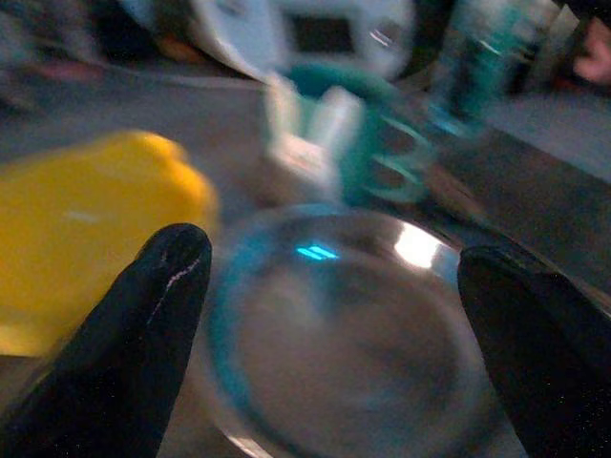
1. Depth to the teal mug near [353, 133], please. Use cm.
The camera is separated from the teal mug near [353, 133] by 26.9 cm.
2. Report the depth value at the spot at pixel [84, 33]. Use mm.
The range from the camera to the spot at pixel [84, 33] is 430 mm.
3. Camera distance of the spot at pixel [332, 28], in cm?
The z-distance from the camera to the spot at pixel [332, 28] is 45.3 cm.
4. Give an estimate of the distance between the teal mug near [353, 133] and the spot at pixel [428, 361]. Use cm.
distance from the teal mug near [353, 133] to the spot at pixel [428, 361] is roughly 15.6 cm
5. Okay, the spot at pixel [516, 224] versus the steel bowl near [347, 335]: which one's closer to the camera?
Comparing the spot at pixel [516, 224] and the steel bowl near [347, 335], the smaller distance from the camera belongs to the steel bowl near [347, 335].
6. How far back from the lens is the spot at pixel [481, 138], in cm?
The spot at pixel [481, 138] appears at a camera distance of 41.8 cm.
